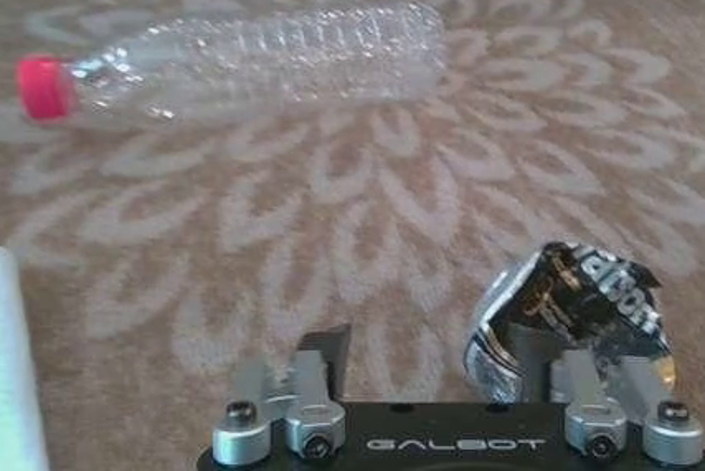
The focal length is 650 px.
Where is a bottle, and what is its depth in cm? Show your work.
Position in the image: (246, 63)
Endpoints: (17, 82), (445, 50)
Size in the image = √((445 - 17)² + (82 - 50)²) = 429 px
Actual size ≈ 23.7 cm
Depth = focal length × actual size / size in the image = 650 × 23.7 / 429 = 35.9 cm
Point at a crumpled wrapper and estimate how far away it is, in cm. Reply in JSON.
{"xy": [567, 301], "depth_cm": 25.9}
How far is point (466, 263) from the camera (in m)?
0.342
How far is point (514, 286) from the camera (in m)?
0.262
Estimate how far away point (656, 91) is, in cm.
47.4
